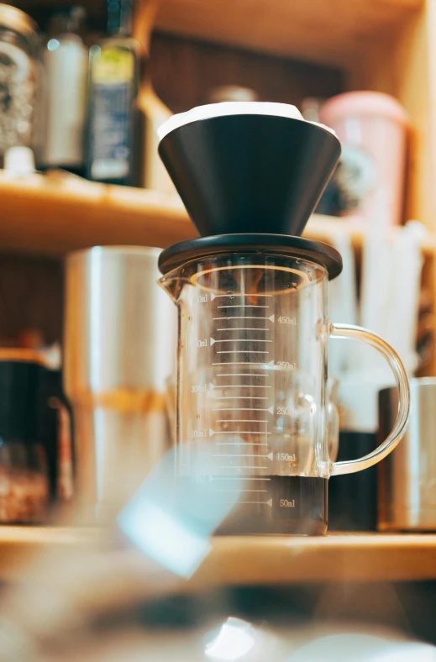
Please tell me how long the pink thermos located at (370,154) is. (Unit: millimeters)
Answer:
around 106 mm
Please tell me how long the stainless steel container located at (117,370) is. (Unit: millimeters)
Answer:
around 167 mm
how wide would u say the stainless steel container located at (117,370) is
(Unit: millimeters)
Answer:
around 68 mm
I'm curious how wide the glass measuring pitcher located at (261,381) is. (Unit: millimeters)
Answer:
around 118 mm
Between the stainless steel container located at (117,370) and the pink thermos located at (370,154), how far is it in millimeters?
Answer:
around 309 mm
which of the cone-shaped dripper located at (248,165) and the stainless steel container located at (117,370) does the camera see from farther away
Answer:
the stainless steel container
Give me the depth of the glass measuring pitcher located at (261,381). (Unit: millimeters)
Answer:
around 584 mm
